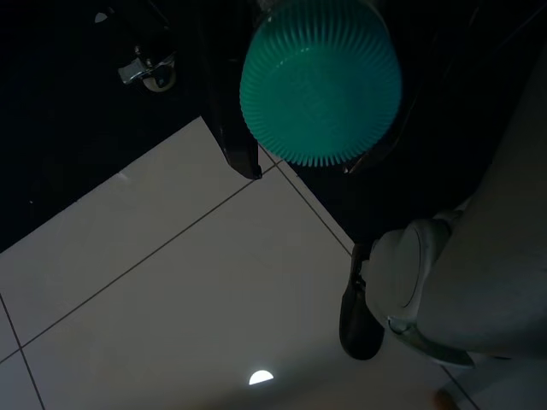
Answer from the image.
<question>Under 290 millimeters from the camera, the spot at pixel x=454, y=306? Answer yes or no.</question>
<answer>yes</answer>
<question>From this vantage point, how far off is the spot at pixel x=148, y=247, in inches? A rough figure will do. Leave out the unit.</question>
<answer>26</answer>
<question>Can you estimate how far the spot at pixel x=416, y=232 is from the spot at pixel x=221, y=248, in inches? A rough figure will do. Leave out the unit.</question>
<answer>18</answer>
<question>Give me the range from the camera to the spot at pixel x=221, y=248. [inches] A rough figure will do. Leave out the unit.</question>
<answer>26</answer>
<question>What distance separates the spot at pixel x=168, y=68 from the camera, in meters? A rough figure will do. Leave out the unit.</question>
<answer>0.71</answer>
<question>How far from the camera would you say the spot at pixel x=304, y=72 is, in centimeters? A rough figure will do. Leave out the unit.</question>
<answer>6</answer>
